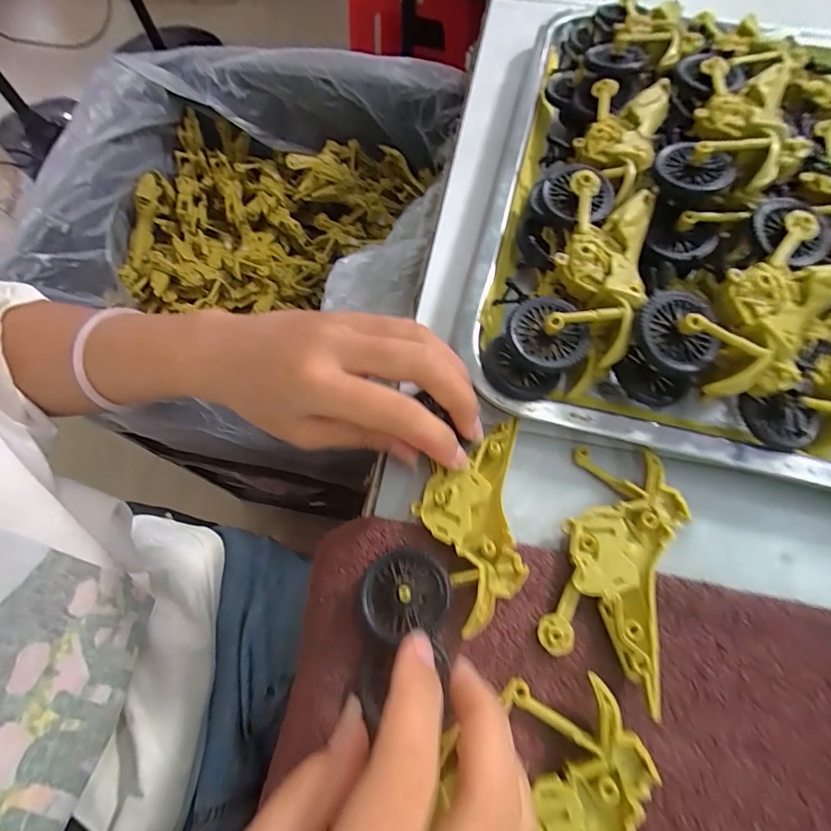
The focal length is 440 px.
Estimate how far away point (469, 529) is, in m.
0.198
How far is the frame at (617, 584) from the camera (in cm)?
19.7
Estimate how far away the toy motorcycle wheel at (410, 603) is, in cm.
18.6
